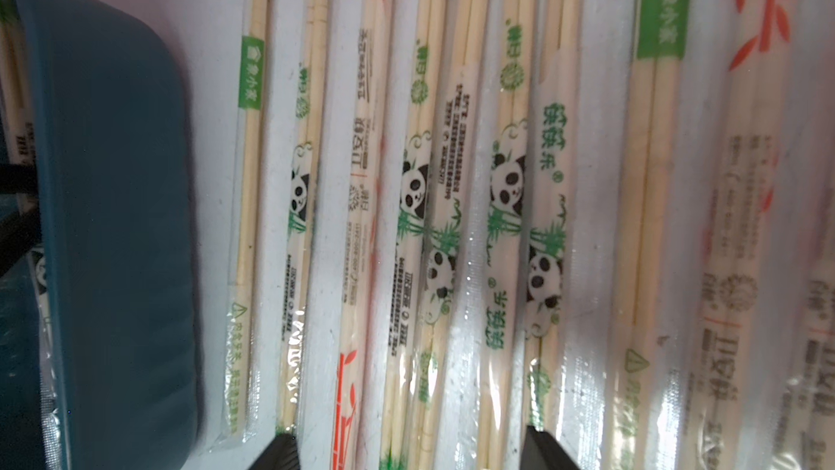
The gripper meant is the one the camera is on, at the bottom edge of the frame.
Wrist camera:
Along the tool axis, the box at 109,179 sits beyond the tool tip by 0.08 m.
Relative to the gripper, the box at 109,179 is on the left.
